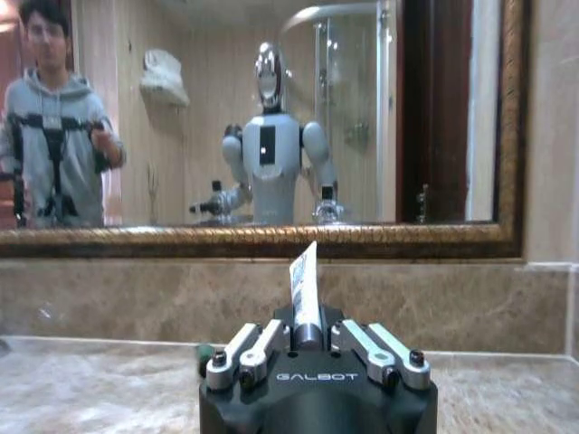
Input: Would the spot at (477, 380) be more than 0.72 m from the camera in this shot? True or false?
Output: False
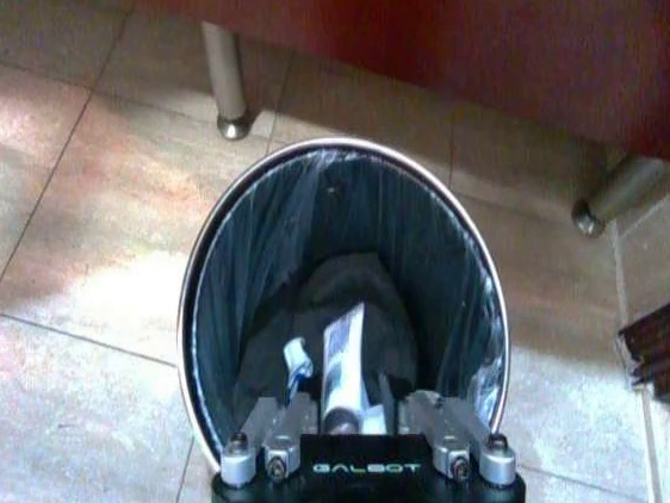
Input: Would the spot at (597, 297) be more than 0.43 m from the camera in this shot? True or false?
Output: True
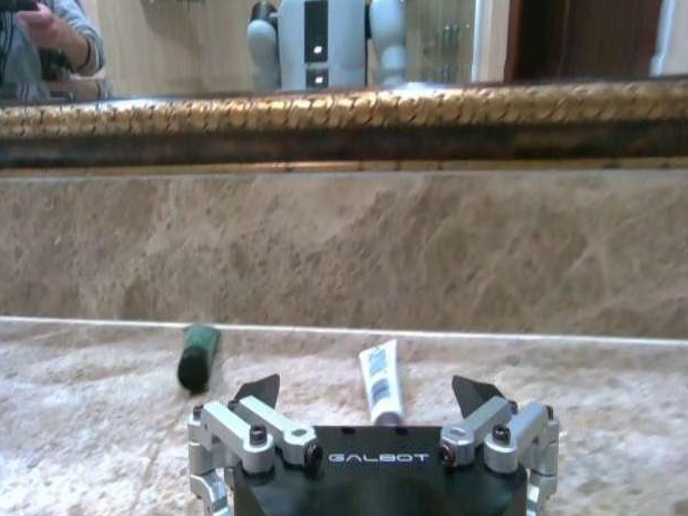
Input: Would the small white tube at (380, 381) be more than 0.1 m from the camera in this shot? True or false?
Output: True
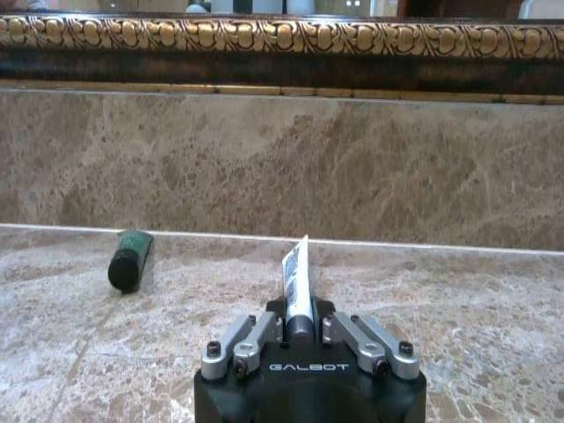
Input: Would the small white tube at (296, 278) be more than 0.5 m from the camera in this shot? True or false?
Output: False
